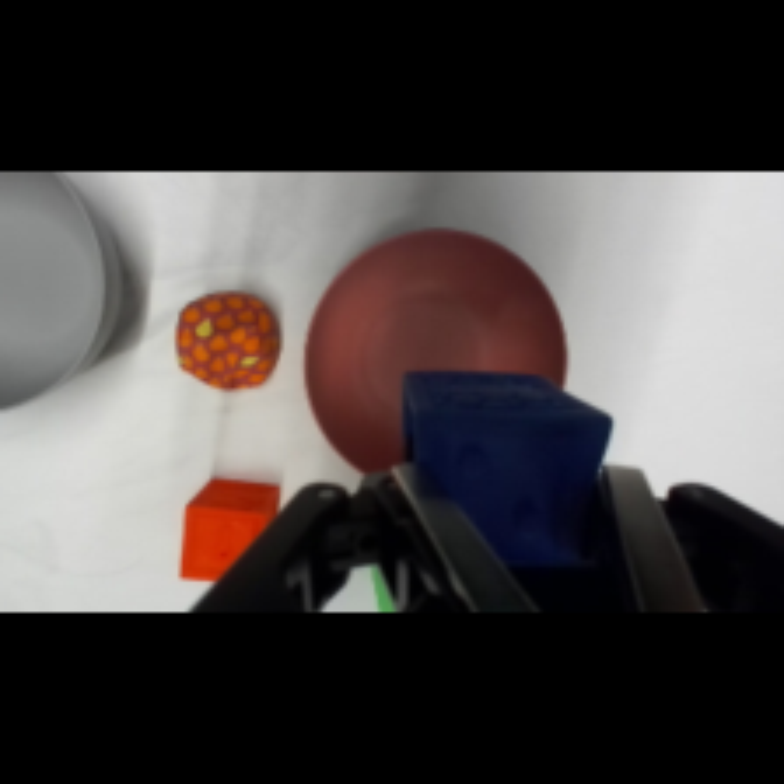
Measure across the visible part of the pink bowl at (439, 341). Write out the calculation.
True size: about 16.8 cm
Edge pixels: (311, 390), (542, 281)
Apparent size = sqrt((542 - 311)^2 + (390 - 281)^2) = 255 px
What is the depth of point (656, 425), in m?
0.36
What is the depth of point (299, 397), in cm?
33.3
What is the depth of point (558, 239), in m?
0.33
